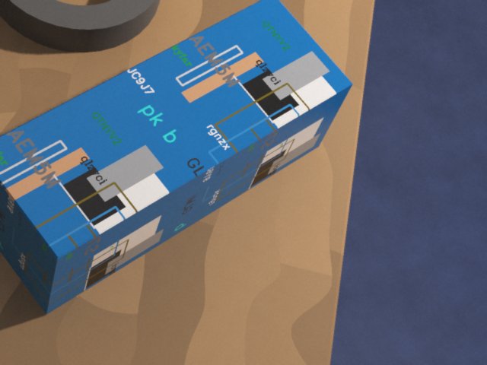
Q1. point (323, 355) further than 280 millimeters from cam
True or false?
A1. true

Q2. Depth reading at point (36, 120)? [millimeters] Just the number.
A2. 604

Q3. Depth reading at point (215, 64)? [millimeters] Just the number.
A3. 646

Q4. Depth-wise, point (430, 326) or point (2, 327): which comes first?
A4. point (2, 327)

